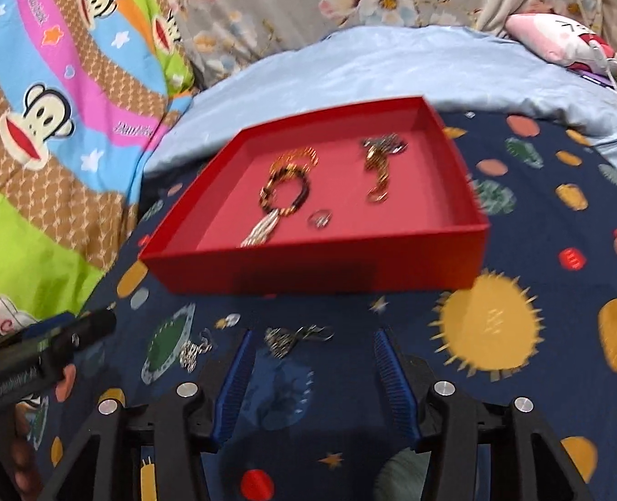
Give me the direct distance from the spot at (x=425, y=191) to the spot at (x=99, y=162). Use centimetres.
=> About 59.5 centimetres.
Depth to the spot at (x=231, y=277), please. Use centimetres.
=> About 18.9 centimetres.
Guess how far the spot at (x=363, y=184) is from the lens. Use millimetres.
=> The depth is 261 millimetres.
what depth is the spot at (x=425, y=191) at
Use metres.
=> About 0.228 metres.
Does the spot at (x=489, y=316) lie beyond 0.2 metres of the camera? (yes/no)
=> No.
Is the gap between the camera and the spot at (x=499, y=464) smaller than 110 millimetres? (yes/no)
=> Yes.
